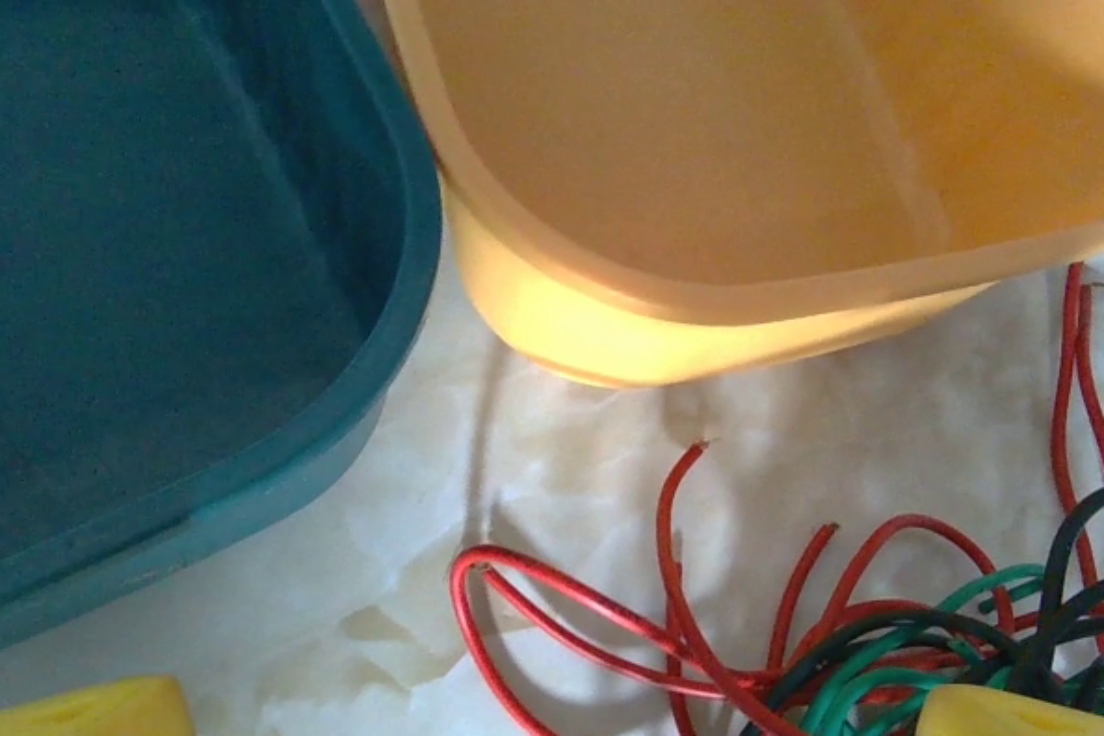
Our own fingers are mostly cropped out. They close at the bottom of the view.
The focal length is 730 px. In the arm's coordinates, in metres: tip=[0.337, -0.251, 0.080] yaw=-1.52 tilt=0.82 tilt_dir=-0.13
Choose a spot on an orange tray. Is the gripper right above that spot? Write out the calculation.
Orange tray: pixel (709, 316)
Where the gripper would land: (490, 717)
Error right in the picture ≈ 0.024 m
Error up in the picture ≈ 0.061 m
Picture right, in the arm's axes = (cos(yaw), sin(yaw)) = (cos(-1.52), sin(-1.52)) = (0.051, -0.999)
Picture up, in the arm's axes = (-sin(yaw), cos(yaw)) = (0.999, 0.051)
Move = error right × picture right + error up × picture up = 0.024 × (0.051, -0.999) + 0.061 × (0.999, 0.051) = (0.062, -0.021) m
New position = tip + move = (0.337, -0.251) + (0.062, -0.021) = (0.399, -0.272) m
Length of the move = √(0.062² + (-0.021)²) = 0.065 m
Lined up (within 0.02 m)? 0.065 ≥ 0.02, so no
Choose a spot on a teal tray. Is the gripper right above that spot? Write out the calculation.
Teal tray: pixel (153, 244)
Where the gripper would land: (490, 717)
Error right in the picture ≈ -0.085 m
Error up in the picture ≈ 0.103 m
Picture right, in the arm's axes = (cos(yaw), sin(yaw)) = (cos(-1.52), sin(-1.52)) = (0.051, -0.999)
Picture up, in the arm's axes = (-sin(yaw), cos(yaw)) = (0.999, 0.051)
Move = error right × picture right + error up × picture up = -0.085 × (0.051, -0.999) + 0.103 × (0.999, 0.051) = (0.099, 0.090) m
New position = tip + move = (0.337, -0.251) + (0.099, 0.090) = (0.436, -0.161) m
Length of the move = √(0.099² + 0.090²) = 0.134 m
Lined up (within 0.02 m)? 0.134 ≥ 0.02, so no
